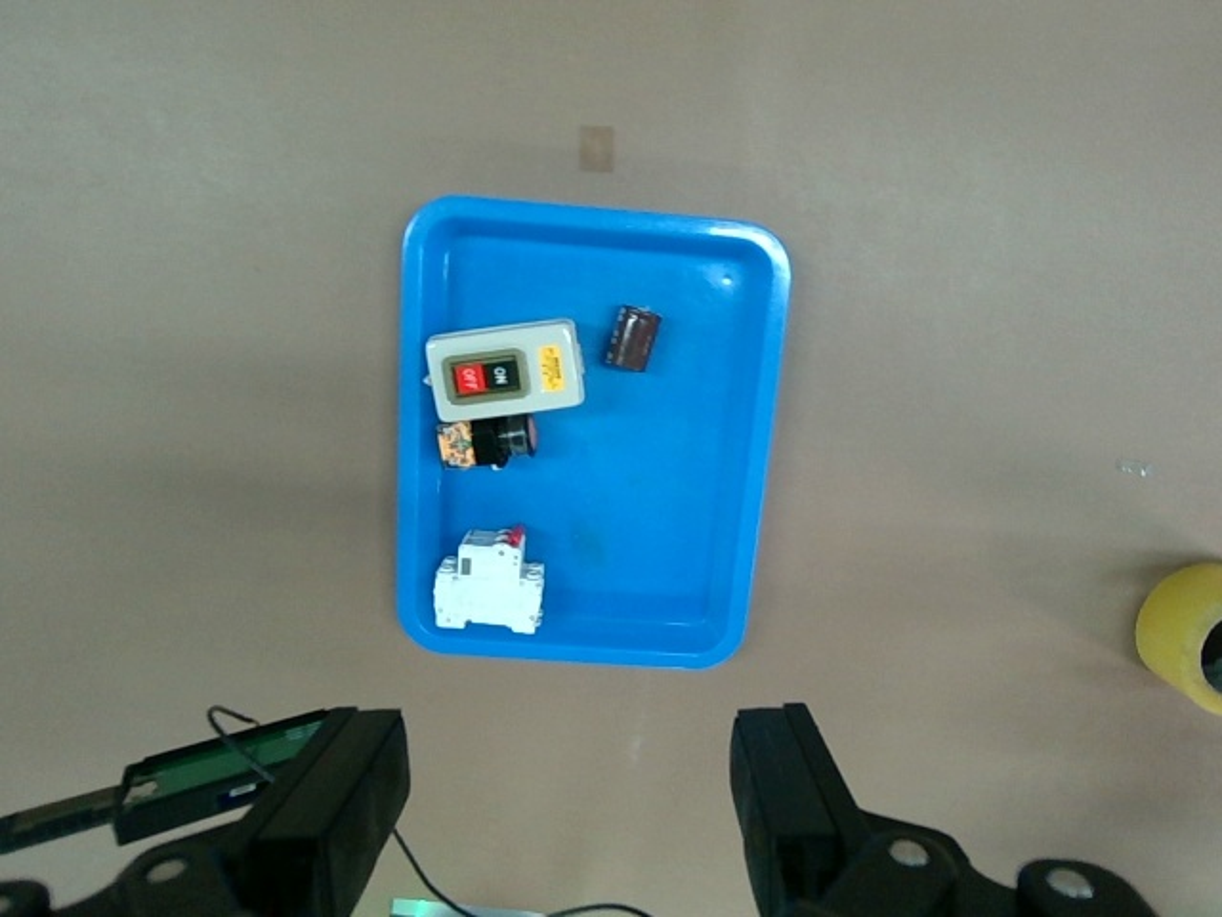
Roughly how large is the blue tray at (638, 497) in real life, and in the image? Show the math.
Physical size ≈ 33.0 cm
Opposite edges: (563, 660), (601, 209)
Size in pixels = sqrt((601 - 563)^2 + (660 - 209)^2) = 453 px
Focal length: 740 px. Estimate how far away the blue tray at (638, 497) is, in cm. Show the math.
Depth = focal length * physical size / size in pixels = 740 * 33.0 / 453 = 53.9 cm
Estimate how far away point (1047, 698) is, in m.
0.622
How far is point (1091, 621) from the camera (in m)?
0.605
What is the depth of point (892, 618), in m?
0.600
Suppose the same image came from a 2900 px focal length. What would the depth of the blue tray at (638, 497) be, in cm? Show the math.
Depth = focal length * physical size / size in pixels = 2900 * 33.0 / 453 = 211.3 cm
